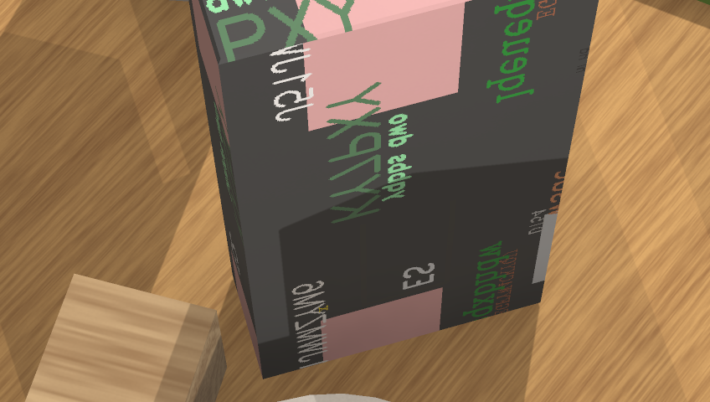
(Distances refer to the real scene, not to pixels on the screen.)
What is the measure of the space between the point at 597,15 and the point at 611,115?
38 millimetres

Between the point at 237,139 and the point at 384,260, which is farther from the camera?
the point at 384,260

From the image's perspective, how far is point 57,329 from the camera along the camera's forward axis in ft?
1.722

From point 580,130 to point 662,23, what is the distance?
5.0cm

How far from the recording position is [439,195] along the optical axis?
48.8 centimetres

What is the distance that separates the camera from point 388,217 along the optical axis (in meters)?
0.490

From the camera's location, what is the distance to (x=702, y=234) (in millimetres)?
583

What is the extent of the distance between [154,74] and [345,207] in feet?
0.504

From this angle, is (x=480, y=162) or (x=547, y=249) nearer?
(x=480, y=162)

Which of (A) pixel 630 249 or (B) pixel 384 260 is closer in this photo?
(B) pixel 384 260

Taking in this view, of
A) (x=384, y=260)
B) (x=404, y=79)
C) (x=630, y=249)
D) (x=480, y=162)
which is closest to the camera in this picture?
(x=404, y=79)

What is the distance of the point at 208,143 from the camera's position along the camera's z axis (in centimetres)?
60.0

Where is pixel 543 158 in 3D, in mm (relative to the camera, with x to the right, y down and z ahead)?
(49, -11, 486)

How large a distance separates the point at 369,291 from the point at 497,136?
3.13 inches

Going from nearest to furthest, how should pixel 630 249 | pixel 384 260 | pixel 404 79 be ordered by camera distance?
1. pixel 404 79
2. pixel 384 260
3. pixel 630 249

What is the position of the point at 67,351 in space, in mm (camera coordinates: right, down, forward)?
(-80, 42, 522)

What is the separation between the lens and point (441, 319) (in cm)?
56.2

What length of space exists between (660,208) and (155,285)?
0.159m

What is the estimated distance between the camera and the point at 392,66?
0.423m

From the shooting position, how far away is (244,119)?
42.4cm

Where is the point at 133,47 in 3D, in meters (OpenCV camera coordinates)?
(-0.072, -0.050, 0.616)

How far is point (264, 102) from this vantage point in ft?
1.380

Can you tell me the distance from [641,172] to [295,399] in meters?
0.144
